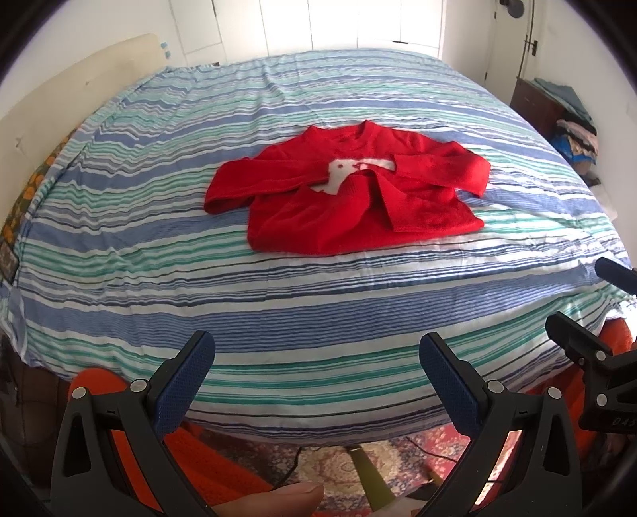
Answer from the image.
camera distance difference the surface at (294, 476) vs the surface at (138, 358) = 0.272 m.
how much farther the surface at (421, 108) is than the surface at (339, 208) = 0.227 m.
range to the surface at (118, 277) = 0.342 m.
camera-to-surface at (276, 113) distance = 0.596 m.
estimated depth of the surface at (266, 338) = 0.274 m.
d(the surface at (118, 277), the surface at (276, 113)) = 0.571 m.
